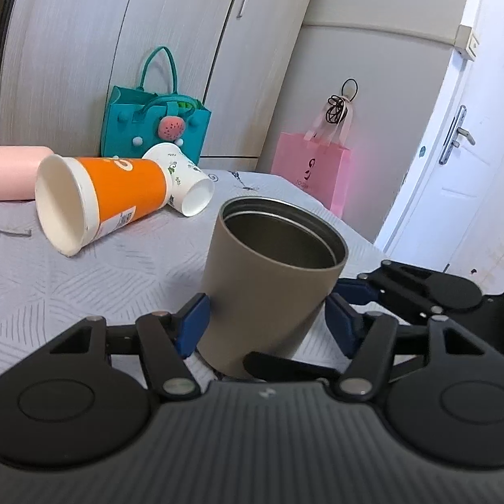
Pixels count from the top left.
Splitting the photo down the middle, which half would be safe to throw away if the pink tumbler near column 13, row 164 is needed, left or right? right
Which would a tape measure from the camera show a smaller reading for, the grey-brown metal tumbler near column 249, row 261 or the orange paper cup near column 85, row 198? the grey-brown metal tumbler
If an editor dragged the two together until they overlapped, respecting occlusion by depth, which of the white patterned cup near column 193, row 190 or the grey-brown metal tumbler near column 249, row 261 would stay fully visible? the grey-brown metal tumbler
If you read the photo like a line of English text, does the teal bag near column 135, row 113 come after or before the middle? before
Which of the grey-brown metal tumbler near column 249, row 261 or the orange paper cup near column 85, row 198 does not have the other one to its left, from the camera's view? the orange paper cup
